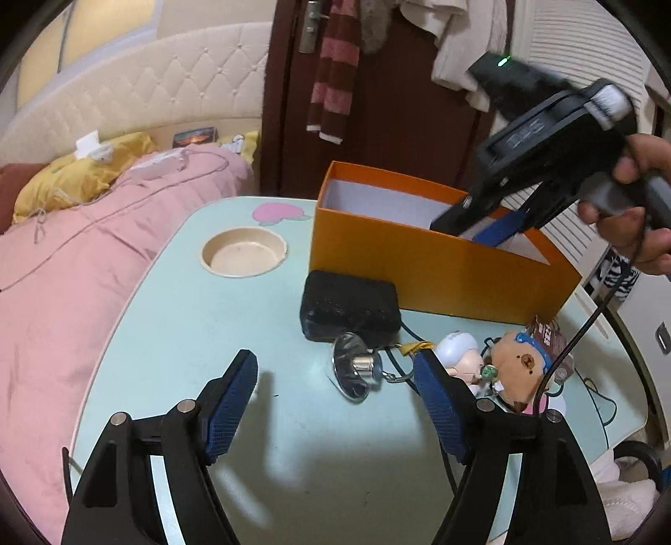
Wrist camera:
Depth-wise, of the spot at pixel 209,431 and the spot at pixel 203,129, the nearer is the spot at pixel 209,431.
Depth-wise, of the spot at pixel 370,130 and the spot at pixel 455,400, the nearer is the spot at pixel 455,400.
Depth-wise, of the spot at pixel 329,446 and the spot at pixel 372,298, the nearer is the spot at pixel 329,446.
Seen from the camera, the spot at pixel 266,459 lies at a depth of 10 cm.
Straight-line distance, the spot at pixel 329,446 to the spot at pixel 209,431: 7 cm.
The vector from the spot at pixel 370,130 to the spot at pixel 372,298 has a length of 77 cm.
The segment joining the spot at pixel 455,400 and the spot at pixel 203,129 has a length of 92 cm.
